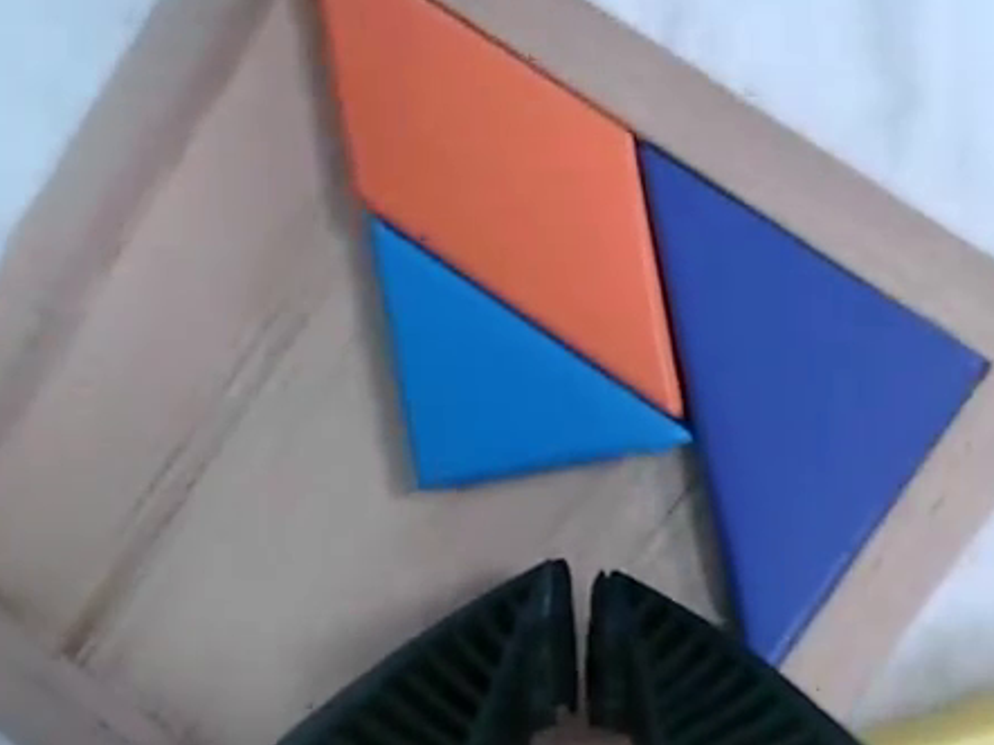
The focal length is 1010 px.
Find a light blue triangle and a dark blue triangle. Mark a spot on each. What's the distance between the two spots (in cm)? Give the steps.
Light blue triangle: pixel (491, 379), depth: about 12.7 cm
Dark blue triangle: pixel (803, 390), depth: about 12.3 cm
Offset in the image plane: about 3.9 cm
Depth offset = 12.7 - 12.3 = 0.4 cm
Straight-line distance = sqrt(offset in the image plane^2 + depth offset^2) = sqrt(3.9^2 + 0.4^2) = 3.9 cm
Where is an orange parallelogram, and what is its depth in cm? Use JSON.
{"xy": [491, 167], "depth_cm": 12.5}
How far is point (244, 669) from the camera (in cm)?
13.8
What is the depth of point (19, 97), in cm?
13.7
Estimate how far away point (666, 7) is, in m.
0.13
